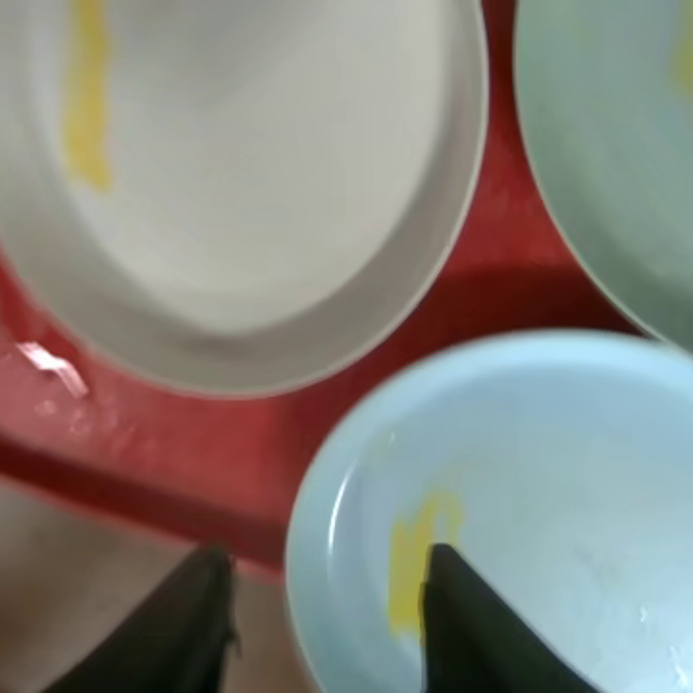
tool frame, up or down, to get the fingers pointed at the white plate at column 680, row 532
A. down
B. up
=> A.
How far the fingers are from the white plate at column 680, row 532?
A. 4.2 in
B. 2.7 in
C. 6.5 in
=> C.
